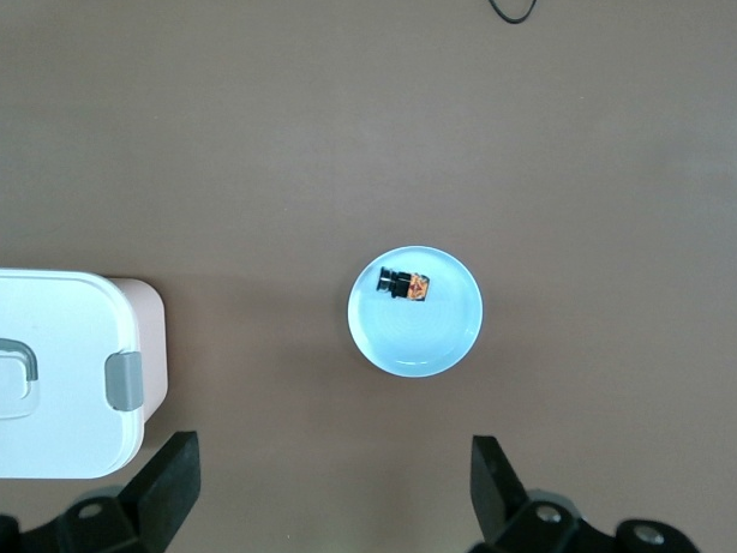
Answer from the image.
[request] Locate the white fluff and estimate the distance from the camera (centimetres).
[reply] The camera can't see the white fluff from here.
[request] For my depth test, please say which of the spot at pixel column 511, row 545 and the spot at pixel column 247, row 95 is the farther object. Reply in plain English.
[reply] As for the spot at pixel column 511, row 545 and the spot at pixel column 247, row 95, the farther away is the spot at pixel column 247, row 95.
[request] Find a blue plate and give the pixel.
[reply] column 421, row 336
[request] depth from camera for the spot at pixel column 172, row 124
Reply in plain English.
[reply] Looking through the camera, the spot at pixel column 172, row 124 is about 62.6 centimetres away.
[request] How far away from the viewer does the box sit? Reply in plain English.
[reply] The distance between the lens and the box is 50.8 centimetres.
